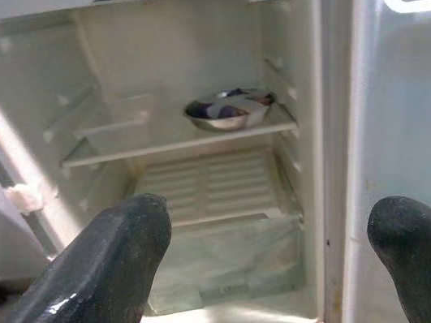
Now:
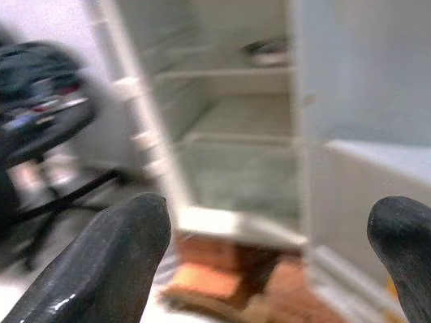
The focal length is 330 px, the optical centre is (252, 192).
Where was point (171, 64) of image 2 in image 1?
[76, 144]
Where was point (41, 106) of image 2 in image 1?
out of view
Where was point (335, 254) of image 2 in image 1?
out of view
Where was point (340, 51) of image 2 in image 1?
[394, 116]
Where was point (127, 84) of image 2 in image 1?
[23, 193]
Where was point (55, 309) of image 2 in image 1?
on the gripper
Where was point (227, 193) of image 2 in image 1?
[186, 289]
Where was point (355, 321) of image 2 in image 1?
out of view
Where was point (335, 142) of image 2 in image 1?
hidden
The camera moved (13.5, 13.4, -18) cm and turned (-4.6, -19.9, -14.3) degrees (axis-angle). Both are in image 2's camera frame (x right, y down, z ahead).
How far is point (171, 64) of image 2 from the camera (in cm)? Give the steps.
Same point in image 1: (76, 144)
Lens distortion: small
With the camera's turn undone = (76, 144) rotated by (4.6, 19.9, 14.3) degrees = (220, 98)
Disparity in x = 220 - 171 = 49 px
Pixels from centre = 220 - 252 = -32 px
Depth = (focal length * move right - pixels from centre * move ahead) / disparity = (330 * 13.5 - (-32) * (-18)) / 49 = (4455 - 576) / 49 = 3879 / 49 = 79.2 cm
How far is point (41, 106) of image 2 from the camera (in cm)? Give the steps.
Same point in image 1: out of view, so can't triangulate
Depth: about 102.4 cm
